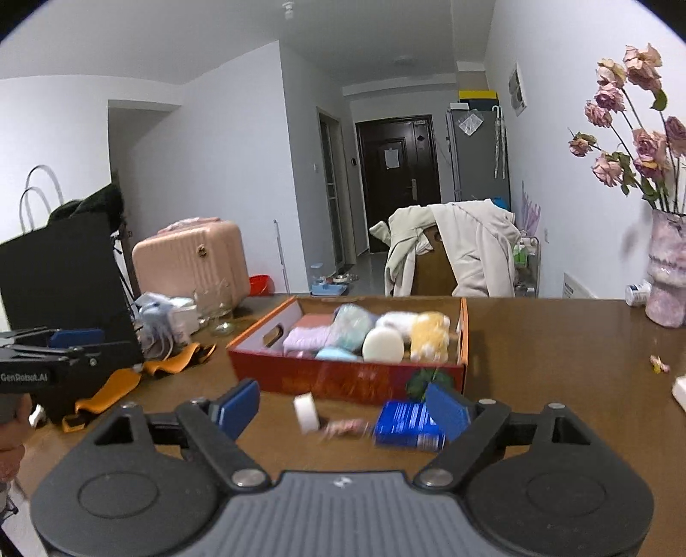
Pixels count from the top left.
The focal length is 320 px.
spatial distance the open orange-and-red cardboard box at x=343, y=377 to the lilac folded cloth at x=306, y=338 ... 14.8 centimeters
depth of the open orange-and-red cardboard box at x=343, y=377 ... 39.0 centimeters
straight-line distance the round white sponge at x=382, y=344 to the point at x=485, y=83 ... 380.0 centimeters
lens-to-round white sponge at x=382, y=344 distance ... 45.7 centimeters
the lilac folded cloth at x=306, y=338 observed depth ... 51.9 centimeters
the point at x=205, y=101 z-depth ... 268.2 centimeters
the point at x=209, y=382 depth from viewpoint ... 49.4 centimeters
